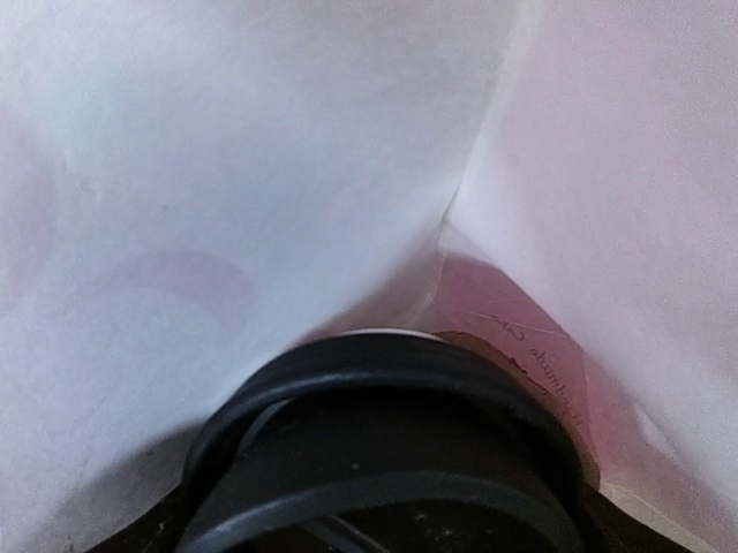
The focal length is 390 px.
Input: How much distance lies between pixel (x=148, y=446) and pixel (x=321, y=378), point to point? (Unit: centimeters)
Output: 5.2 centimeters.
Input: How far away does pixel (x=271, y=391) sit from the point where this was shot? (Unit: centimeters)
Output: 6.9 centimeters.
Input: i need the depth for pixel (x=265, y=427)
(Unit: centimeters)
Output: 7.1 centimeters.
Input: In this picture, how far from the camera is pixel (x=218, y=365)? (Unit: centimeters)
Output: 8.0 centimeters.
